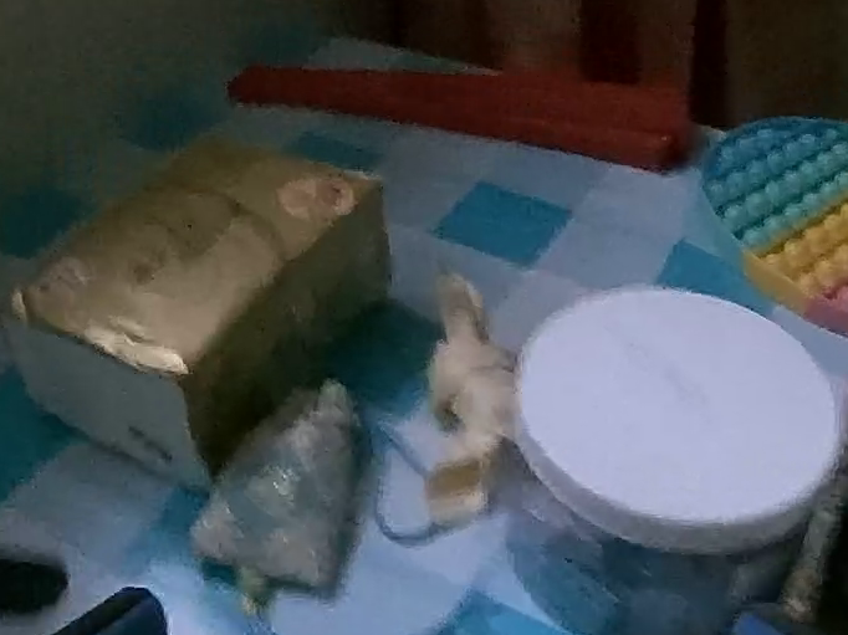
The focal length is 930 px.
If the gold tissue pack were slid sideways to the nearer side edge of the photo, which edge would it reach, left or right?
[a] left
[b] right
a
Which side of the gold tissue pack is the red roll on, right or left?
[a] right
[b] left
a
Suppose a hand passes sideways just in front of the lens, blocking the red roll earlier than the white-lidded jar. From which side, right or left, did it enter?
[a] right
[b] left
b
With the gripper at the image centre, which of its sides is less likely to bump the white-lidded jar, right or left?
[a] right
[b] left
b
